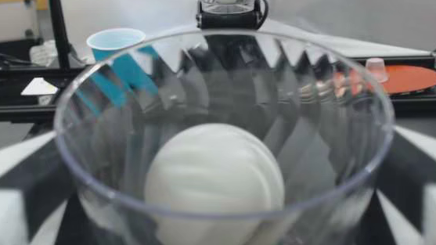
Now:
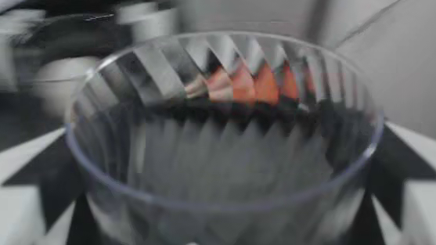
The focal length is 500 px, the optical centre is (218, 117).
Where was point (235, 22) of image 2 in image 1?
[371, 16]
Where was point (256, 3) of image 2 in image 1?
out of view
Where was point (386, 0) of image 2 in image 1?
out of view
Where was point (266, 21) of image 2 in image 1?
[404, 10]
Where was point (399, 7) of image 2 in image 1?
out of view
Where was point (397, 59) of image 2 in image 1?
out of view
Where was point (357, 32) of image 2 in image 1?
out of view
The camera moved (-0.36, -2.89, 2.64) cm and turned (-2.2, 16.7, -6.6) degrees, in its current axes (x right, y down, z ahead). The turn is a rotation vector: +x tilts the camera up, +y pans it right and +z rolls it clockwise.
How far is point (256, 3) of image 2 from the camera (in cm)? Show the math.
Match in image 1: out of view, so can't triangulate
Depth by eye: about 102.1 cm
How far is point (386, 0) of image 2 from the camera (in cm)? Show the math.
Match in image 1: out of view, so can't triangulate
Depth by eye: about 89.9 cm
